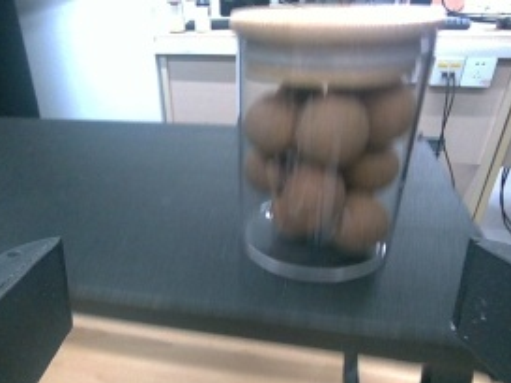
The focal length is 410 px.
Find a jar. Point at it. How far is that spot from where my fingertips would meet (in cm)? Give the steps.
Where the fingertips would meet: at (256, 247), depth ≈ 11.2 cm
Jar: at (334, 60), depth ≈ 12.6 cm
Forward = object depth - fingertip depth = 12.6 - 11.2 = 1.4 cm
Right of the fingertips ≈ 2.5 cm
Down from the fingertips ≈ -5.7 cm
Straight-line distance = √(forward² + right² + down²) = √(1.4² + 2.5² + (-5.7)²) = 6.4 cm
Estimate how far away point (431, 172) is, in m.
0.261
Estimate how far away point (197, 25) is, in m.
1.502
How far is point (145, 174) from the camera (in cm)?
26.2
